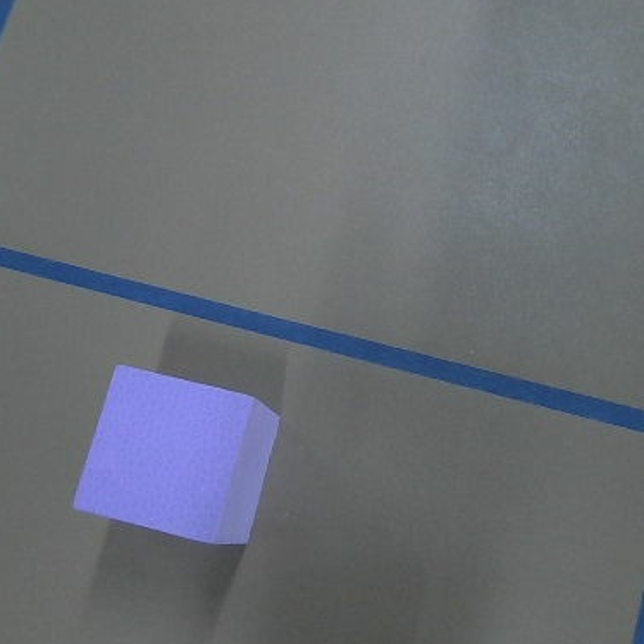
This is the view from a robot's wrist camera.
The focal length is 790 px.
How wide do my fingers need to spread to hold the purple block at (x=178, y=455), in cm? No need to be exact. 8 centimetres.
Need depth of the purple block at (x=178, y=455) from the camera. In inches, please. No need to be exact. 13 inches.
